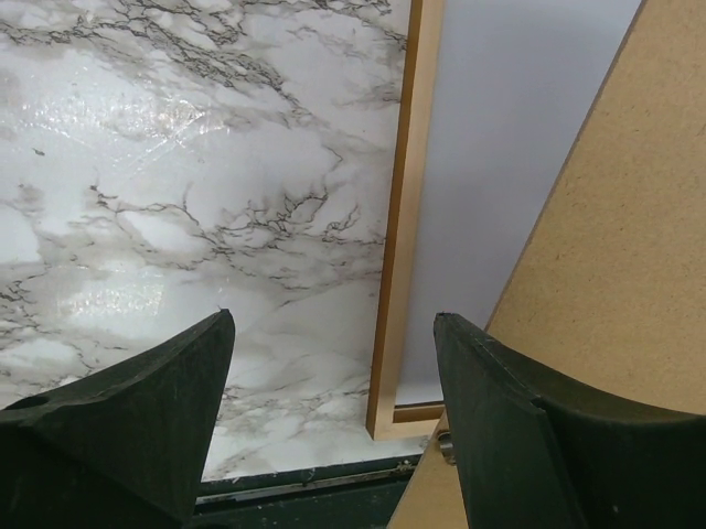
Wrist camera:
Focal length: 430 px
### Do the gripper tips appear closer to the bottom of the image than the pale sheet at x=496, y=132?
yes

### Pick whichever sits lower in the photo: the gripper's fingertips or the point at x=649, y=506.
the point at x=649, y=506

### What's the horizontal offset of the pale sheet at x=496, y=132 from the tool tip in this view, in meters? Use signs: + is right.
0.12

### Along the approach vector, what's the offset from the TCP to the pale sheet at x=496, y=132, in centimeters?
21

